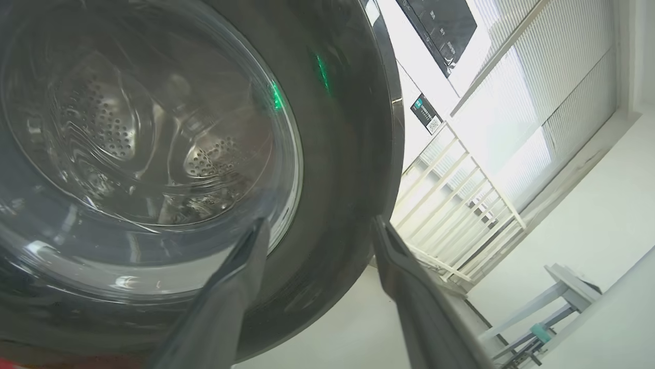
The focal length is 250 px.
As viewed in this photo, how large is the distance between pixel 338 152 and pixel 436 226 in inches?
83.29

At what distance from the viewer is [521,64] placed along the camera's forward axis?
1626mm

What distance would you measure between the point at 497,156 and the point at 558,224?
117.0 centimetres

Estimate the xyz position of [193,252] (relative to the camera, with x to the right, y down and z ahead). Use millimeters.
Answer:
(-176, 90, 326)

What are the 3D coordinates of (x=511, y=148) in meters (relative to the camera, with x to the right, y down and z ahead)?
(1.476, -0.285, 1.986)

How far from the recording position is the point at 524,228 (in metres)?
2.50

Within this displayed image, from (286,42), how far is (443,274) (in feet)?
8.90

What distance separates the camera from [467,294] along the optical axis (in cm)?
259.1

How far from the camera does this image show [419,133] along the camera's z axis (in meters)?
0.36

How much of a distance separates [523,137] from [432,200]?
89.0cm

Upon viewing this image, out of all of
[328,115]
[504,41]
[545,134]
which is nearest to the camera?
[328,115]

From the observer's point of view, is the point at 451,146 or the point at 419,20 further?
the point at 451,146

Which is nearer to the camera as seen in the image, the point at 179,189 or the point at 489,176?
the point at 179,189

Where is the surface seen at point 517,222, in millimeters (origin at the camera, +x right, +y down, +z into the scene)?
(1942, 387, 2485)

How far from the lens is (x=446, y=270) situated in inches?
95.87

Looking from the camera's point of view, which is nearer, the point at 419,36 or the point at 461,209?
the point at 419,36

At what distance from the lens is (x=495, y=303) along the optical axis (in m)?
2.44

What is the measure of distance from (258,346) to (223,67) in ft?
1.03

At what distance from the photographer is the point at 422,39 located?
297 millimetres

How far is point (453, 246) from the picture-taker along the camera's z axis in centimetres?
235.9

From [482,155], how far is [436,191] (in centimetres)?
42.8

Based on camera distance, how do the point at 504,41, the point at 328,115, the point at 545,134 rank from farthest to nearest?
the point at 545,134, the point at 504,41, the point at 328,115

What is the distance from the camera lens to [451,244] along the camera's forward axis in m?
2.32
